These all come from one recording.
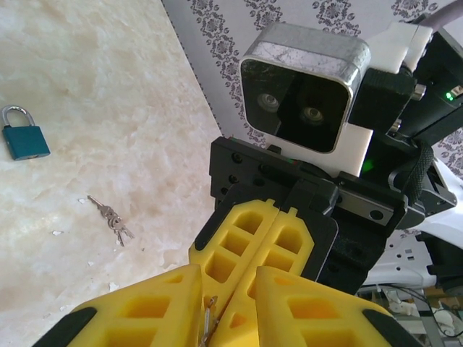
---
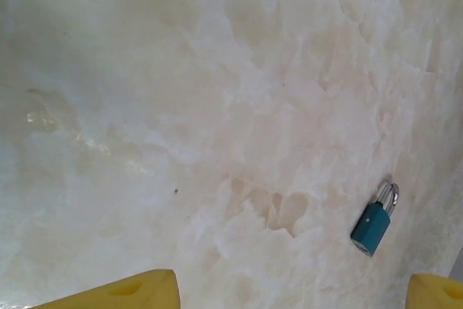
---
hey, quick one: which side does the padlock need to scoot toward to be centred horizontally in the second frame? left
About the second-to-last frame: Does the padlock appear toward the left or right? left
